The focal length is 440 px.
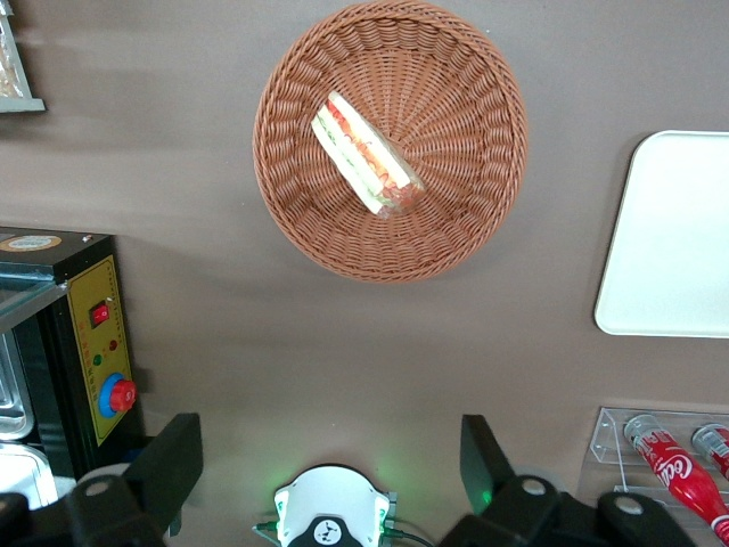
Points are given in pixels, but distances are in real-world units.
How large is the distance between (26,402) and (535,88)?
688 millimetres

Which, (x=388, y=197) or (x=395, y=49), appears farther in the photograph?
(x=395, y=49)

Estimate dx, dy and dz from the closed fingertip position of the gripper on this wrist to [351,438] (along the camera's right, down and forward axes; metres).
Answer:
(-0.013, 0.195, 0.525)

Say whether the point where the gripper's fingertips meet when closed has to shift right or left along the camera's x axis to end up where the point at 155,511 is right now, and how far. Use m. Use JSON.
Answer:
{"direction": "left", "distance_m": 0.044}

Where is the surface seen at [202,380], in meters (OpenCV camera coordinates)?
(-0.245, 0.149, 0.651)

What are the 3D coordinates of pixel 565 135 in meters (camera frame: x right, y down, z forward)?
(0.231, -0.168, 0.513)

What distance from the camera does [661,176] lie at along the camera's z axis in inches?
20.78

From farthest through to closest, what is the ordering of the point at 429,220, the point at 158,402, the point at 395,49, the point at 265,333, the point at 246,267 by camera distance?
the point at 158,402 > the point at 265,333 > the point at 246,267 > the point at 429,220 > the point at 395,49

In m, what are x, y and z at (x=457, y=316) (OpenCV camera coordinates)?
(0.123, 0.050, 0.605)

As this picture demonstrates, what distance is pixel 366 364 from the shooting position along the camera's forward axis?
2.089 feet

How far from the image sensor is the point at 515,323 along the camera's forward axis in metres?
0.608

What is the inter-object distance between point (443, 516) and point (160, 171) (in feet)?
2.271

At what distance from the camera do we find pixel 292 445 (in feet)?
2.280

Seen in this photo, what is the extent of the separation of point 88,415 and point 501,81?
1.976 ft

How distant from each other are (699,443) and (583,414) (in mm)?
179

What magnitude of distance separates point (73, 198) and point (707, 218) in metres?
0.794

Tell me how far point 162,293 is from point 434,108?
1.394 feet

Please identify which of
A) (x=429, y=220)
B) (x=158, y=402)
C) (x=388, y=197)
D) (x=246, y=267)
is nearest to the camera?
(x=388, y=197)

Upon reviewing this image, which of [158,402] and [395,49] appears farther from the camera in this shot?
[158,402]

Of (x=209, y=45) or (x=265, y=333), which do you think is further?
(x=265, y=333)

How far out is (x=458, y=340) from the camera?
24.35 inches

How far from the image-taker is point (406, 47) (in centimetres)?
46.7

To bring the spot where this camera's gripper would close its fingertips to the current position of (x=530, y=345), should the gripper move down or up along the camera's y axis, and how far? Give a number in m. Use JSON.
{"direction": "down", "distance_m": 0.041}

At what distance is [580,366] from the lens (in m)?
0.632

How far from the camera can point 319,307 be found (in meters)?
0.603

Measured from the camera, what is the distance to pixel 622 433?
0.673 metres

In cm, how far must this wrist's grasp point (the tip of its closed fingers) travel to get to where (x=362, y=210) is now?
40.1
